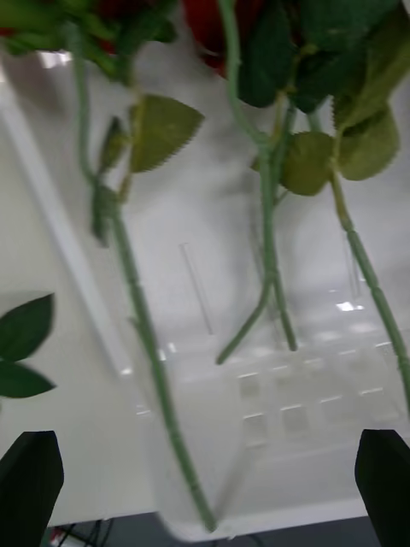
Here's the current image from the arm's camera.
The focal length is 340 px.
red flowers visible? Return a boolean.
true
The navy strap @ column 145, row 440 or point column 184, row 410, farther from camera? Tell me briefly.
I don't see a navy strap.
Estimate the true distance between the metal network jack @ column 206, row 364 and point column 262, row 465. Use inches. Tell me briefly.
I'd need a view that shows the metal network jack, and this one doesn't.
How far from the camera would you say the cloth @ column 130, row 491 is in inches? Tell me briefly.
I don't see the cloth anywhere in the frame.
